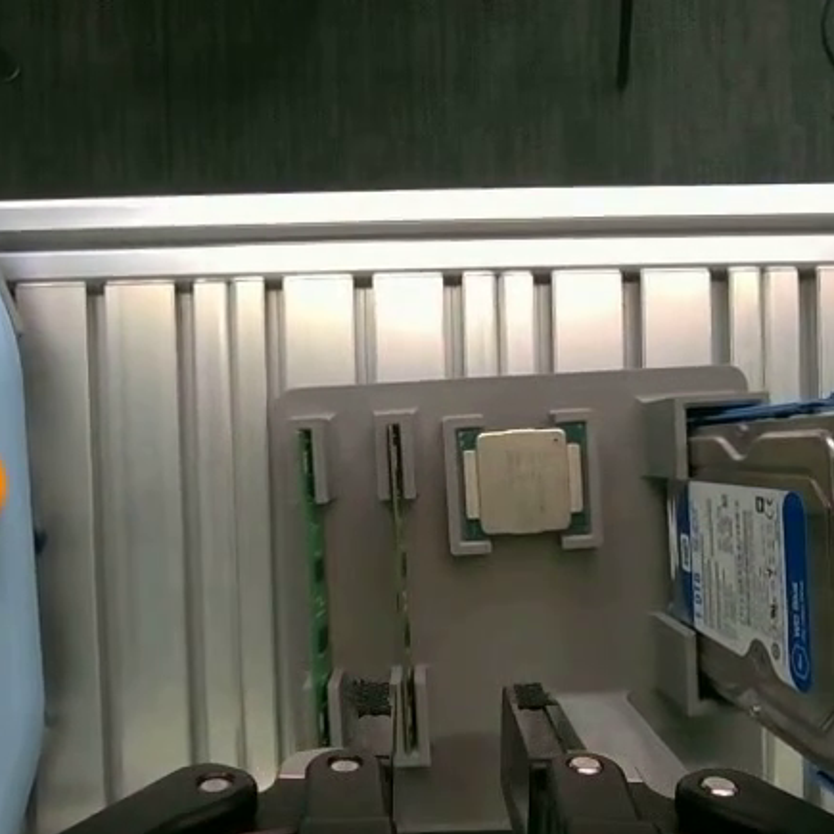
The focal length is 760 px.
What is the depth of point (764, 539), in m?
0.237
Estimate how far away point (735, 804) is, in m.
0.096
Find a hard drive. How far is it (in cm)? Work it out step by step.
Location: (827, 618)
Endpoints: (807, 416), (832, 779)
Size in pixels = sqrt((832 - 807)**2 + (779 - 416)**2) = 364 px
Actual size ~ 10.1 cm
Depth = focal length * actual size / size in pixels = 760 * 10.1 / 364 = 21.1 cm
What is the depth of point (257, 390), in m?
0.333
